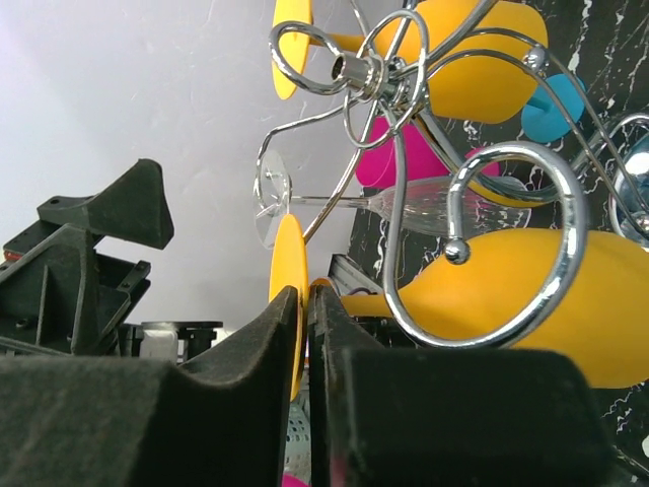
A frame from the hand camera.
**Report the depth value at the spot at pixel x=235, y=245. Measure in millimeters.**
773 millimeters

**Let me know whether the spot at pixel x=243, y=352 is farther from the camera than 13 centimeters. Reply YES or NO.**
NO

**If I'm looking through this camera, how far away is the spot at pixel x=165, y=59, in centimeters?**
63.0 centimeters

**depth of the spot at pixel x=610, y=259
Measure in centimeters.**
16.0 centimeters

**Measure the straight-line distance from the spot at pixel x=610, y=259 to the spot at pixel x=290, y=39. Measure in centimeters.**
20.6 centimeters

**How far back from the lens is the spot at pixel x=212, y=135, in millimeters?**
694 millimeters

